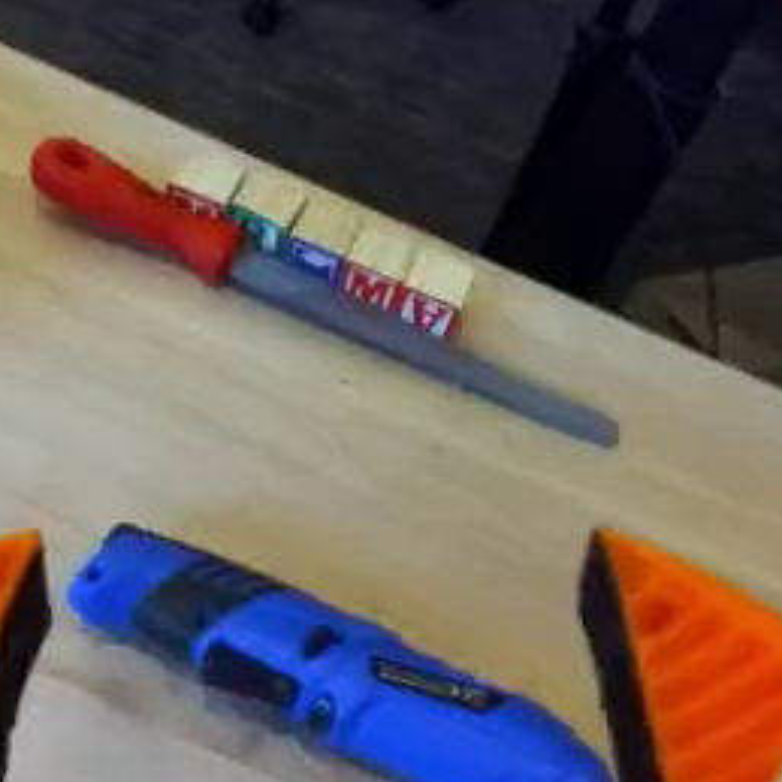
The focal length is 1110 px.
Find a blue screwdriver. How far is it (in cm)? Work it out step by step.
Location: (342, 689)
Opposite edges: (316, 744), (376, 625)
Apparent span = sqrt((376 - 316)^2 + (744 - 625)^2) = 133 px
Real span ≈ 4.7 cm
Distance from the camera = focal length * real span / apparent span = 1110 * 4.7 / 133 = 39.2 cm
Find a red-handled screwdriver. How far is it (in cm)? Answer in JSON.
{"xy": [146, 209], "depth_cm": 51.5}
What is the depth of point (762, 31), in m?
2.561
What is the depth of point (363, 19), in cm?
228.3
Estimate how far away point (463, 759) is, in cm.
37.7
